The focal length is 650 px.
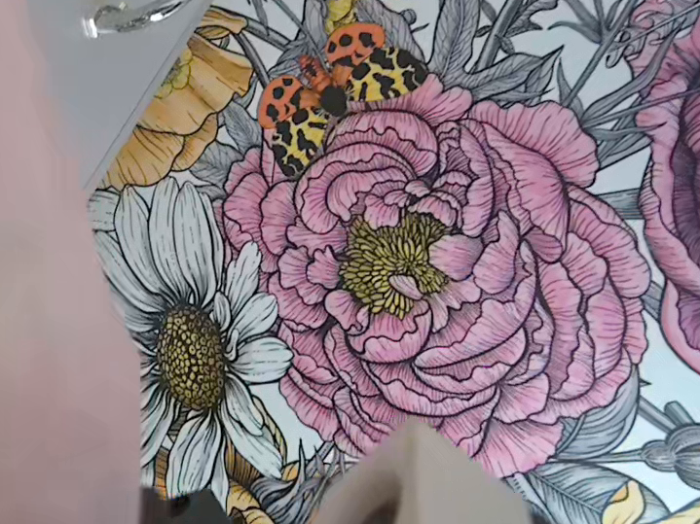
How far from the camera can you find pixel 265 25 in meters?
0.646

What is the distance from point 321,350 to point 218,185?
183mm

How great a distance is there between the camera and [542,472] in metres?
0.678

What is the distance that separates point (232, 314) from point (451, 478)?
1.966ft

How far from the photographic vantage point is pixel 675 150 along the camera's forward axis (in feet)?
2.042

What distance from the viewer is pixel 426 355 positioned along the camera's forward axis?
675 millimetres

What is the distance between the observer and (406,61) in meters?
0.636

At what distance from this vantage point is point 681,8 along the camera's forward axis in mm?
605

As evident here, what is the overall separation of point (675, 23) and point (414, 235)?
0.814ft

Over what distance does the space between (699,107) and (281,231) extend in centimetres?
33.9

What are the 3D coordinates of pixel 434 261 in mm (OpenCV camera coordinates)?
(67, -4, 661)

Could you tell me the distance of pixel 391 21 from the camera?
2.074 ft

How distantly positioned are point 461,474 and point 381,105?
0.558 m

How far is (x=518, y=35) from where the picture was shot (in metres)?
0.622

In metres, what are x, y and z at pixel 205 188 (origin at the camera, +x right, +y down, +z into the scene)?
(-0.148, -0.071, 0.680)

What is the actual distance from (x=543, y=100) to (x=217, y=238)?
0.314 meters

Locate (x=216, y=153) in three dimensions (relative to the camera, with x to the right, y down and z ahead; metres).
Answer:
(-0.135, -0.104, 0.672)

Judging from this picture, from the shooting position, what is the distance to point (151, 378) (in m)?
0.717
